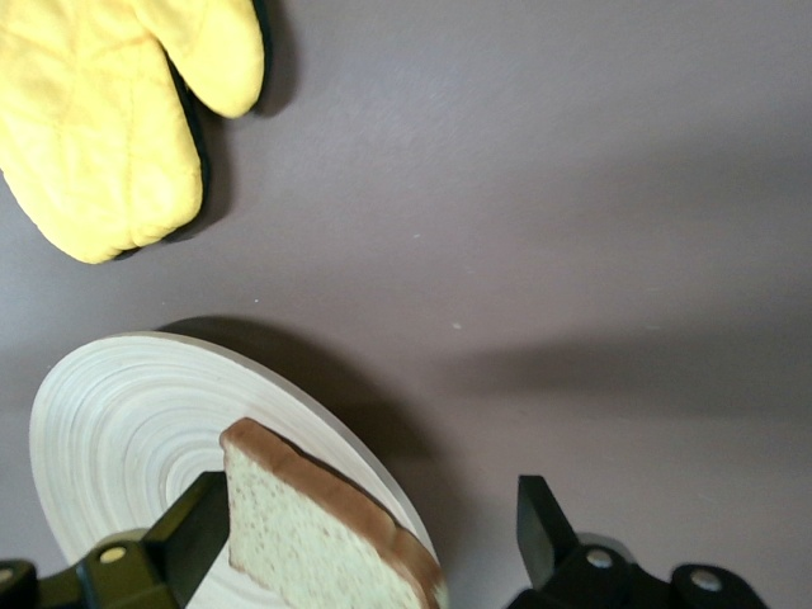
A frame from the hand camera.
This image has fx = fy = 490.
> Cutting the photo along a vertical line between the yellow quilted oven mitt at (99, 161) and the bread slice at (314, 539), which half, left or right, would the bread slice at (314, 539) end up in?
right
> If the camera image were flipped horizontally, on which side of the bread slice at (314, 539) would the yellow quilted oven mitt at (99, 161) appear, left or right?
right
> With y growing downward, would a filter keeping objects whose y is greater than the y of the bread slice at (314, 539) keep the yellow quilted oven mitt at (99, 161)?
no
